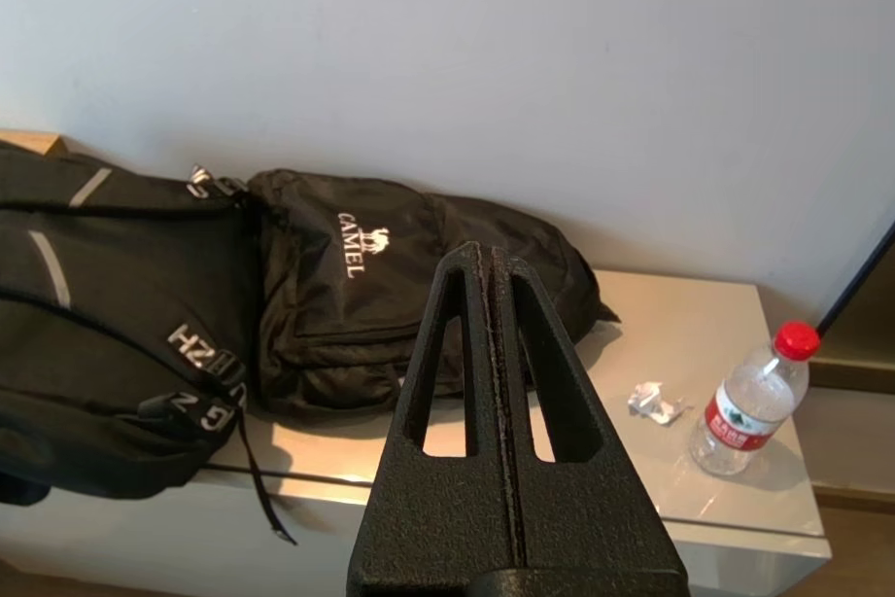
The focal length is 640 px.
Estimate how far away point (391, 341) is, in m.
0.666
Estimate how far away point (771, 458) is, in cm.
66.9
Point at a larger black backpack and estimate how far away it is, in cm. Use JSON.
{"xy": [37, 282], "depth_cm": 52.1}
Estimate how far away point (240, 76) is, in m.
0.706
